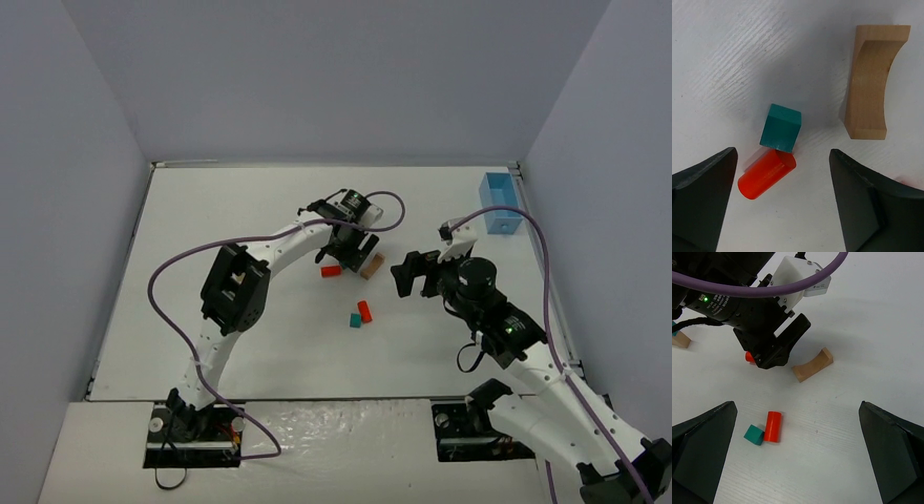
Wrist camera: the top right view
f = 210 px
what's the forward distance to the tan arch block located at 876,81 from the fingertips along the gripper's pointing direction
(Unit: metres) 0.037 metres
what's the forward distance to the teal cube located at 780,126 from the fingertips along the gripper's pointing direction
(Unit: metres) 0.011 metres
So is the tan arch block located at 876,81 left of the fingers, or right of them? Right
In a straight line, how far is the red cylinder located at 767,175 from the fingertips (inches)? 1.1 inches
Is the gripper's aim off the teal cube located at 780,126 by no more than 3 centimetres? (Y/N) Y
